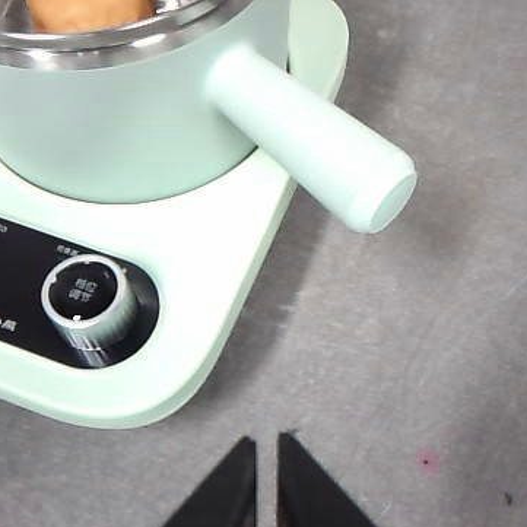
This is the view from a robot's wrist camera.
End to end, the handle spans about 8.7 centimetres.
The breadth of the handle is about 2.8 centimetres.
